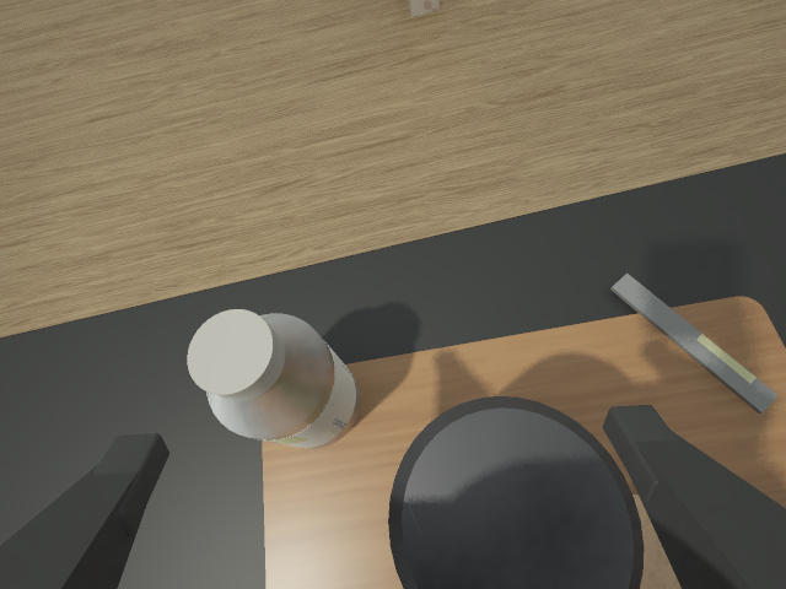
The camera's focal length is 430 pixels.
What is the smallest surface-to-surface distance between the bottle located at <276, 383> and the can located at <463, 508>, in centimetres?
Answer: 4.2
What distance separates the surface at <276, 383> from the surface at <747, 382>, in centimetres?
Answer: 24.3
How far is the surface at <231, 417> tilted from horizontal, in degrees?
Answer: 60
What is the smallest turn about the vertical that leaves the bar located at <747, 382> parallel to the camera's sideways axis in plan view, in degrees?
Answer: 50
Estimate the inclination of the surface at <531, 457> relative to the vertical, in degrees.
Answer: 90
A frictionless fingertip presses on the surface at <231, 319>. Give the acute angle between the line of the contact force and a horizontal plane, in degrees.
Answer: 90
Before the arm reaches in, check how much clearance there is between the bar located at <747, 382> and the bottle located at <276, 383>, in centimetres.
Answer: 16.2
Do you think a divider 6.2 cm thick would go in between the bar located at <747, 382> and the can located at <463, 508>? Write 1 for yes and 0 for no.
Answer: 1
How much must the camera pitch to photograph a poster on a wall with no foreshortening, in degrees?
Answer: 67
